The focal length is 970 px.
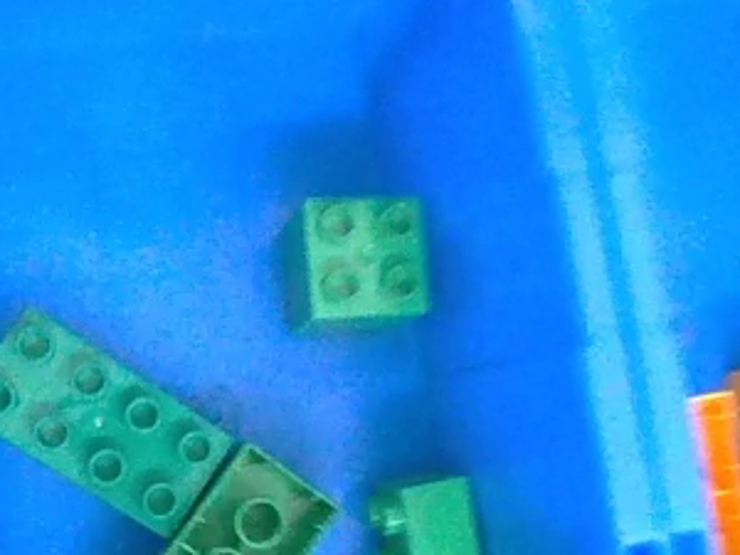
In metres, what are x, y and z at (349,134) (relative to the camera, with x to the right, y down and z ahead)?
(-0.006, -0.043, 0.302)

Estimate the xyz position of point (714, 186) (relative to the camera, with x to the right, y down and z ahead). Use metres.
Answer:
(0.119, -0.032, 0.330)

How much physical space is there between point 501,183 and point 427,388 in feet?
0.287

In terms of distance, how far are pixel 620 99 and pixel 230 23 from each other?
131 mm

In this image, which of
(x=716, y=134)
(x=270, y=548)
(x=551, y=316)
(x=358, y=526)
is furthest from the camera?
(x=716, y=134)

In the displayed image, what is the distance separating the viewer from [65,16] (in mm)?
272

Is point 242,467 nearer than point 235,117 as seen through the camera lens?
Yes

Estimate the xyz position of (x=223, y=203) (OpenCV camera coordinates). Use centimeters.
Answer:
(-4.2, -2.1, 29.0)

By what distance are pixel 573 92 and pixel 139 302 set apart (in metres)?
0.141

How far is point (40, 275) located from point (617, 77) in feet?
0.542

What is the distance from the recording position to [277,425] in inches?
11.18

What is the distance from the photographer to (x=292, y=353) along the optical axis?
28.8 cm

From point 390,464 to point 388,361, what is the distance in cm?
3.1

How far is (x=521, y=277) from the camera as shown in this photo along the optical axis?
0.215 m

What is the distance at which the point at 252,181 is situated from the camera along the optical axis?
0.293 m

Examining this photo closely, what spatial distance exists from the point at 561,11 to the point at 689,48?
0.501 ft

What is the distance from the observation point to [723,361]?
0.322 meters

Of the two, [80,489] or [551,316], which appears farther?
[80,489]

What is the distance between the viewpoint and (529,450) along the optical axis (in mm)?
221

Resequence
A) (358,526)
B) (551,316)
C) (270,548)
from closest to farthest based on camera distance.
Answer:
(551,316), (270,548), (358,526)

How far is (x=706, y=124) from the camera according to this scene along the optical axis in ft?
1.091

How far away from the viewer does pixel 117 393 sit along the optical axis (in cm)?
25.6

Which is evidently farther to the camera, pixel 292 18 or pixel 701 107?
pixel 701 107
